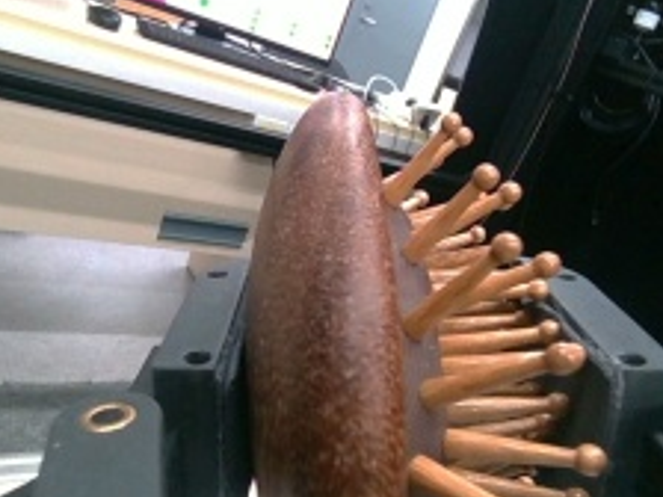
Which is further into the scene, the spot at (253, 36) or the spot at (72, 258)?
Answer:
The spot at (72, 258).
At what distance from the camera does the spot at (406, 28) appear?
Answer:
~4.73 m.
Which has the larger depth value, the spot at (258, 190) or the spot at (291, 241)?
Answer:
The spot at (258, 190).
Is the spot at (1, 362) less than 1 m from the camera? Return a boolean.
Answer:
False
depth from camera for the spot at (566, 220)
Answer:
~1.41 m.
